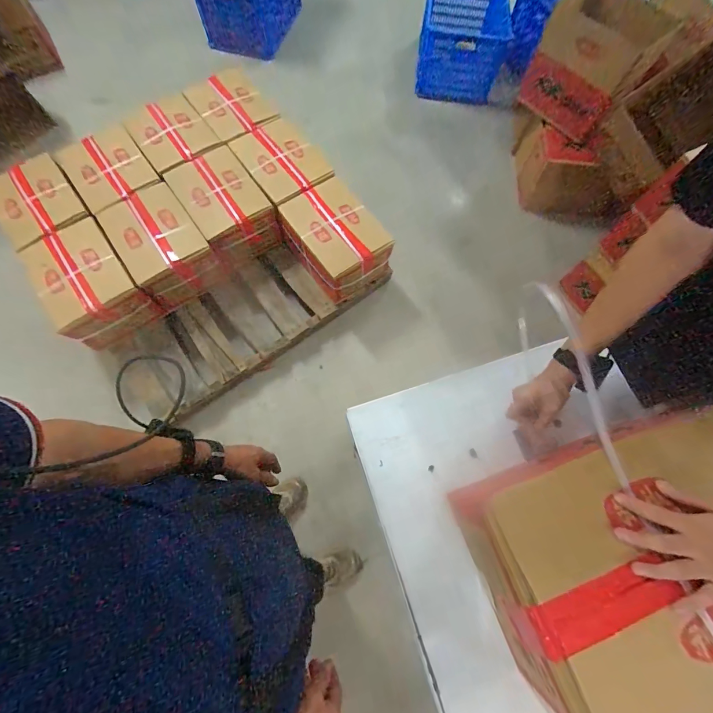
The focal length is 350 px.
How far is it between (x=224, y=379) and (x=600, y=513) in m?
1.220

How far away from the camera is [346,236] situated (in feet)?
4.340

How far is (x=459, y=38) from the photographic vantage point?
5.858ft

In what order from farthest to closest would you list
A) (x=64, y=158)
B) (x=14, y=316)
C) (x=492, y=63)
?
1. (x=492, y=63)
2. (x=64, y=158)
3. (x=14, y=316)

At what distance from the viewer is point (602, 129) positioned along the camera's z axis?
140.3 cm

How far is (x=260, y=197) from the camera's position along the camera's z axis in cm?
137.5

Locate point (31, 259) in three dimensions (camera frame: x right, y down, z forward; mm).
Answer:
(-1131, -337, 1217)

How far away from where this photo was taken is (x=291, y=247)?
1.349m

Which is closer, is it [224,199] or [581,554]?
[581,554]

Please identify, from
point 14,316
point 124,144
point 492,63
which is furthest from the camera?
point 492,63

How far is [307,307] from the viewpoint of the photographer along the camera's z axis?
1414 millimetres

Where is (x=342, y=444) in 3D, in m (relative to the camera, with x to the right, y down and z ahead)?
(-0.056, 0.360, 1.434)

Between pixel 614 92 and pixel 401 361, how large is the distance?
1311 mm

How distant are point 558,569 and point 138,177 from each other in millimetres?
1700

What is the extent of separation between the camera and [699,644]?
0.381 metres

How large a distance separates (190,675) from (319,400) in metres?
1.090

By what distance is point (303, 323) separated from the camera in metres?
1.422

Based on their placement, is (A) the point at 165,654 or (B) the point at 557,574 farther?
(B) the point at 557,574

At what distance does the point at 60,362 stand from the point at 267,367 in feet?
2.277

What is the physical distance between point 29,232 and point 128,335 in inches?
17.70

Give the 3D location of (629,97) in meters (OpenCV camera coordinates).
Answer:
(1.021, -0.967, 1.306)

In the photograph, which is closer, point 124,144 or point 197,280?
point 197,280

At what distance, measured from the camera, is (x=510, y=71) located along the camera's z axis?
167.9cm
